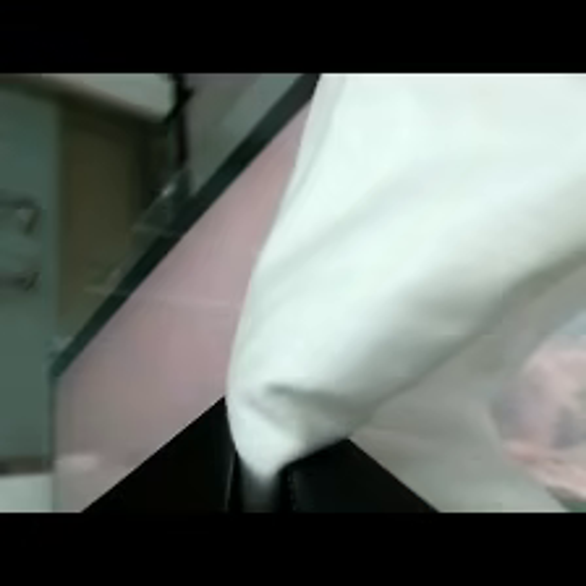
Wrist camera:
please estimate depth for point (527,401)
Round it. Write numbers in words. forty-nine centimetres
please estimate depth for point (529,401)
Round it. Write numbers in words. forty-nine centimetres
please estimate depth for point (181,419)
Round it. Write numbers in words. ninety-two centimetres
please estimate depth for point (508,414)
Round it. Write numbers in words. fifty-one centimetres
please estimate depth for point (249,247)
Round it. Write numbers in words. eighty-two centimetres
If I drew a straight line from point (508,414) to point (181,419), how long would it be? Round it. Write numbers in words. fifty-three centimetres
